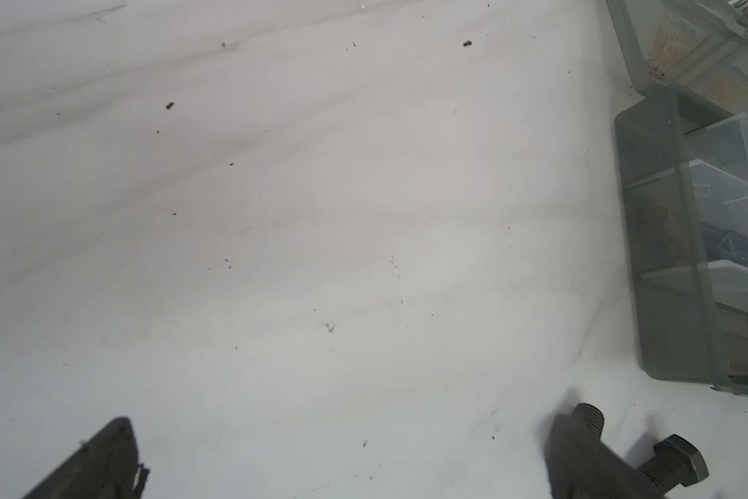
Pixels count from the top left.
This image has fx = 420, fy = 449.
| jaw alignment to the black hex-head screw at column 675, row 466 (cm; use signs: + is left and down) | [-19.2, 14.8] |
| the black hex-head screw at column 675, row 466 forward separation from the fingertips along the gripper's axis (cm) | 8.9 |
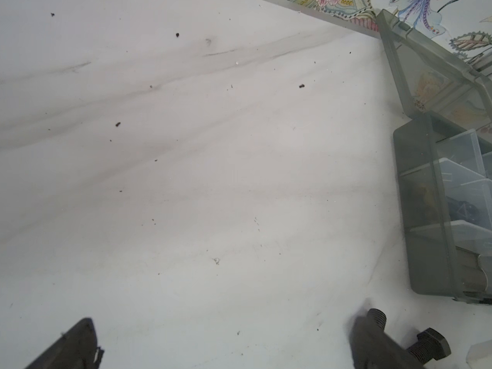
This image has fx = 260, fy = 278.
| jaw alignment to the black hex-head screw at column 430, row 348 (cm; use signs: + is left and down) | [-19.3, 14.9] |
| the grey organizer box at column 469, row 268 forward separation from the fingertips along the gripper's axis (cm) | 18.7 |
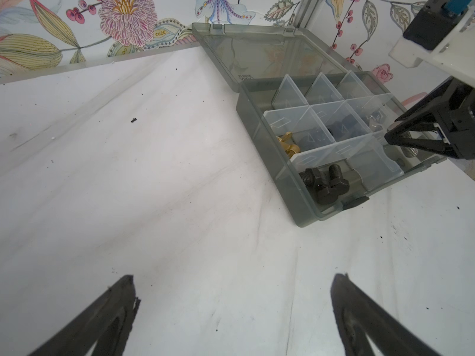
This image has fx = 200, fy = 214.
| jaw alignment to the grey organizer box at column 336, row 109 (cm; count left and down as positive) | [-15.5, -3.2] |
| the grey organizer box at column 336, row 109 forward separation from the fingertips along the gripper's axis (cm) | 24.8 |
